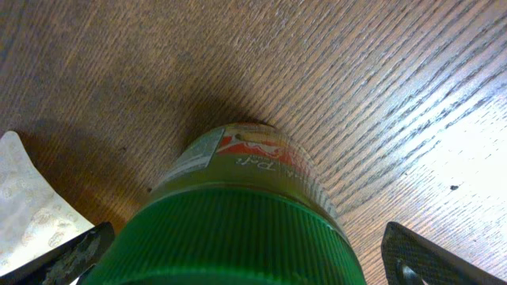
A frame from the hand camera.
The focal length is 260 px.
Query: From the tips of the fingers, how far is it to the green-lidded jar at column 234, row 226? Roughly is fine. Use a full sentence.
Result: The gap from the gripper tips to the green-lidded jar at column 234, row 226 is around 2 inches.
